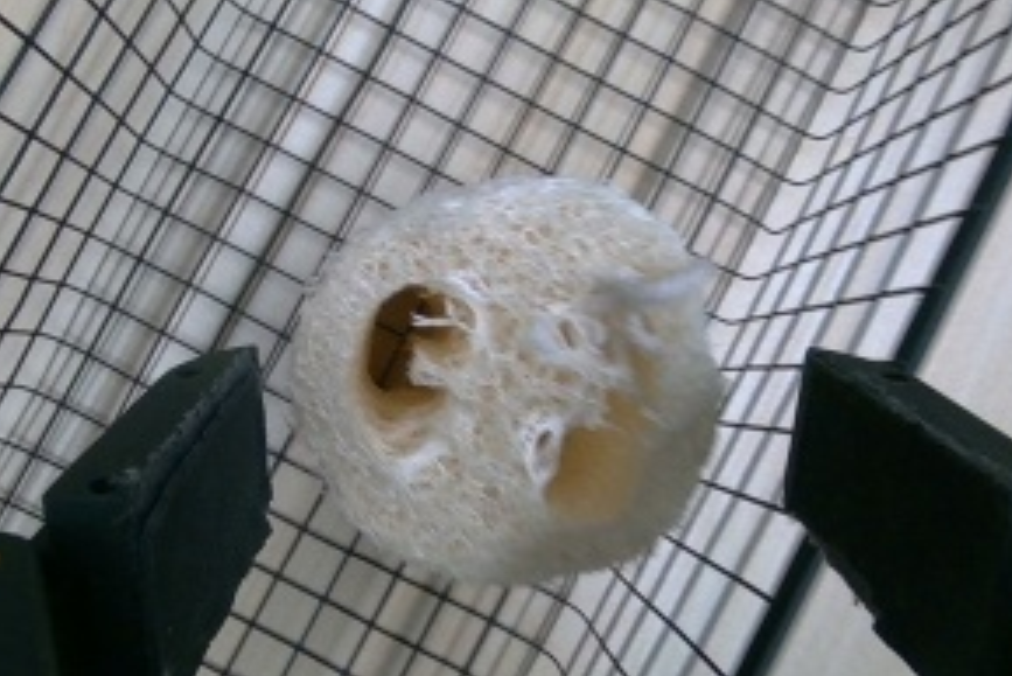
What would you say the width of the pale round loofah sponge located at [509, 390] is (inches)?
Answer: ~2.1 inches
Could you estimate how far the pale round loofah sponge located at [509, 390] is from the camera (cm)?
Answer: ~10.6 centimeters
